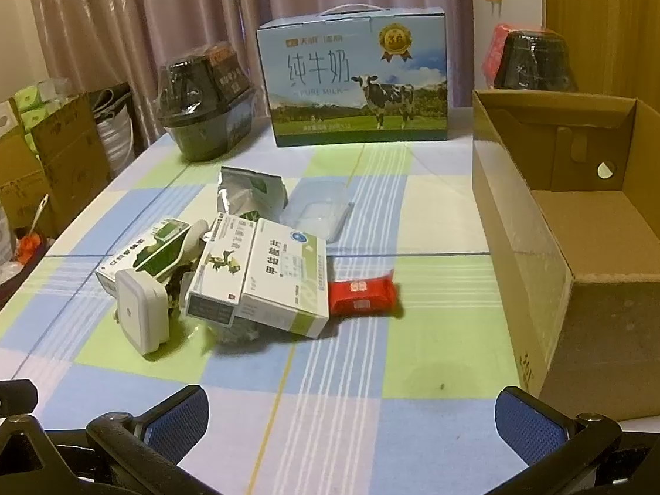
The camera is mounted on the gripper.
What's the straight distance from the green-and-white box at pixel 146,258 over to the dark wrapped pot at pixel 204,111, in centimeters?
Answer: 29.6 cm.
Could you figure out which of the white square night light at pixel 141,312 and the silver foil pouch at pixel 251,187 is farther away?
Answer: The silver foil pouch.
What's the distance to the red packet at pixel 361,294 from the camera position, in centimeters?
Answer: 36.4 cm.
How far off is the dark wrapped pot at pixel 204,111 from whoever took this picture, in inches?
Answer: 23.8 in.
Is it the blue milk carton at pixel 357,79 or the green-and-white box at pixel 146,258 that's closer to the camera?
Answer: The green-and-white box.
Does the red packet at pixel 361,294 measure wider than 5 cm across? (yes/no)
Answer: No.
